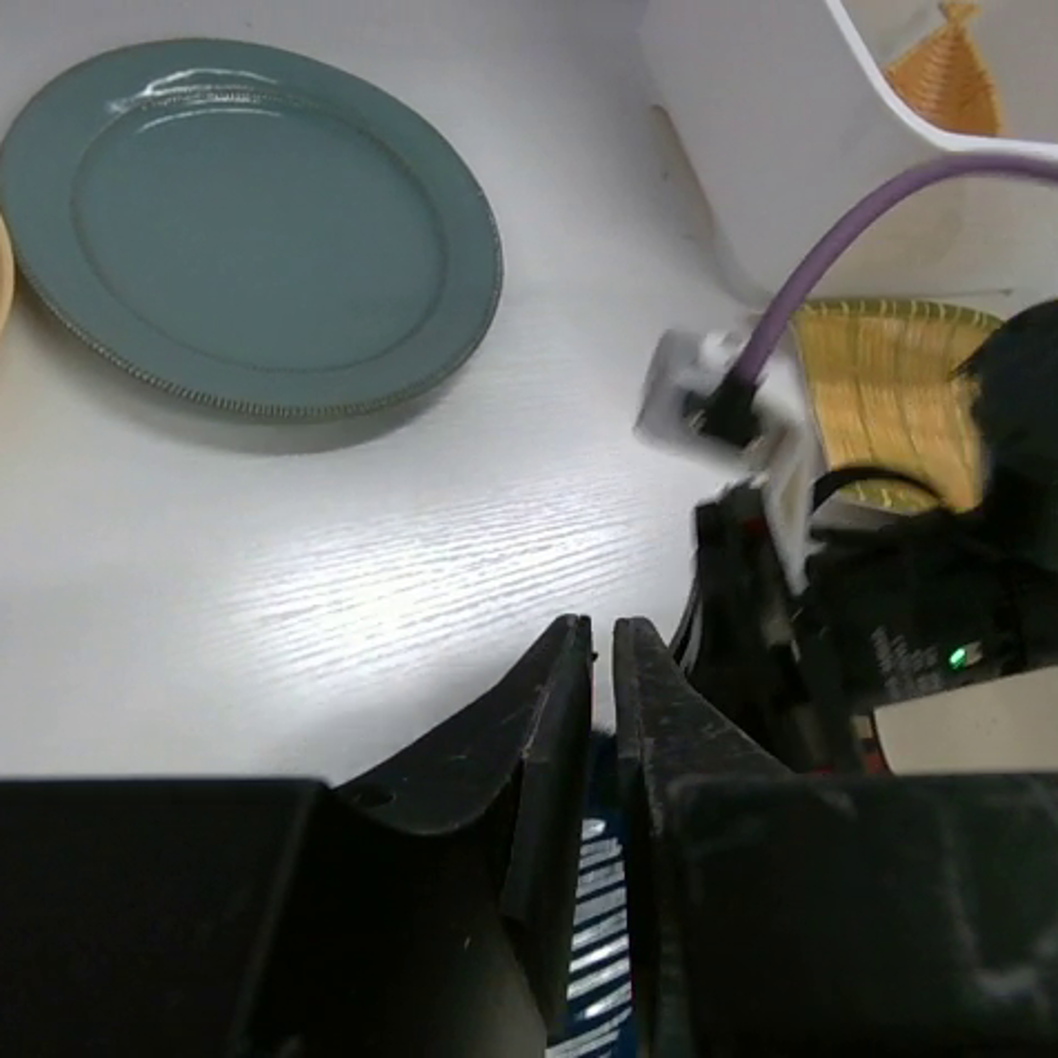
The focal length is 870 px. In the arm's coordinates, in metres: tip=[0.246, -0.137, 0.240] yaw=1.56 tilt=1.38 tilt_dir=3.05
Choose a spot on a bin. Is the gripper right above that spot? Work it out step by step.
Bin: pixel (761, 105)
Spot straight below the gripper: (387, 828)
Error right in the image ≈ 0.131 m
Error up in the image ≈ 0.358 m
Image right, in the arm's axes = (cos(yaw), sin(yaw)) = (cos(1.56), sin(1.56)) = (0.011, 1.000)
Image up, in the arm's axes = (-sin(yaw), cos(yaw)) = (-1.000, 0.011)
Move = error right · image right + error up · image up = 0.131 · (0.011, 1.000) + 0.358 · (-1.000, 0.011) = (-0.357, 0.135) m
Goal = tip + move = (0.246, -0.137) + (-0.357, 0.135) = (-0.111, -0.002) m
Length of the move = √((-0.357)² + 0.135²) = 0.382 m
Lined up (within 0.02 m)? 0.382 ≥ 0.02, so no
